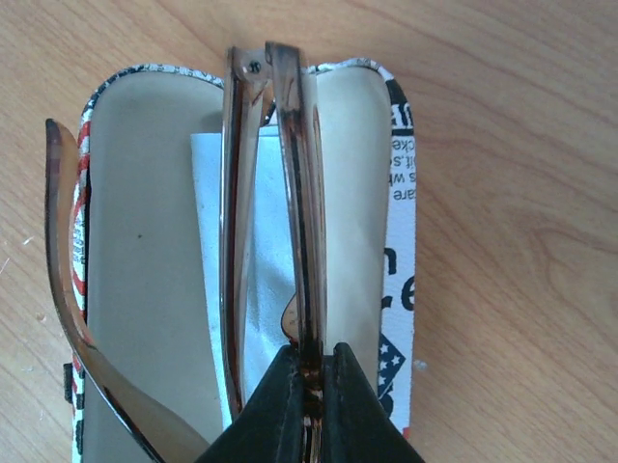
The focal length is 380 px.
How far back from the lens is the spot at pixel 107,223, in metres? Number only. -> 0.111
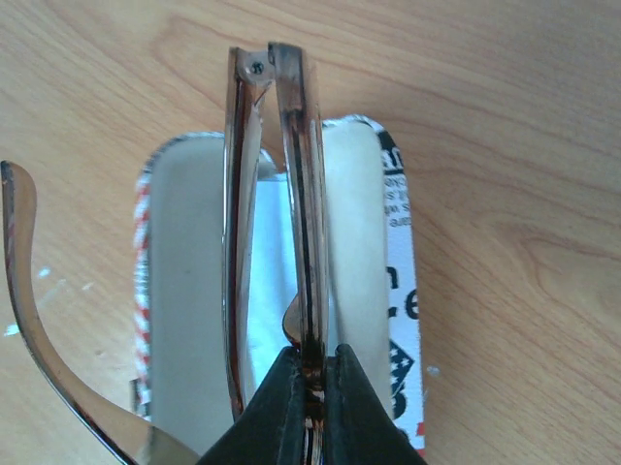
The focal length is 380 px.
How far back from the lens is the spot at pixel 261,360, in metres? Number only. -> 0.137
